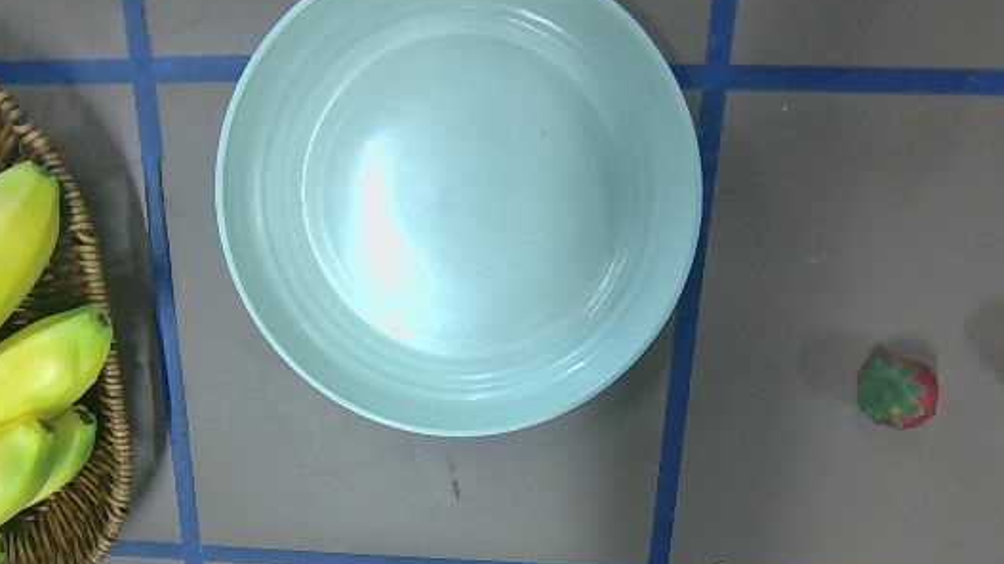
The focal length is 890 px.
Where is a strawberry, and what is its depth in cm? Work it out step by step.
Position in the image: (896, 389)
Endpoints: (890, 425), (903, 359)
Span in pixels = √((903 - 890)² + (425 - 359)²) = 67 px
Physical span ≈ 2.8 cm
Distance from the camera = focal length · physical span / span in pixels = 890 · 2.8 / 67 = 37.2 cm
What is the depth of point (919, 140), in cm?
36.1
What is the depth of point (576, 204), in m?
0.38
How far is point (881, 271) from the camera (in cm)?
38.1
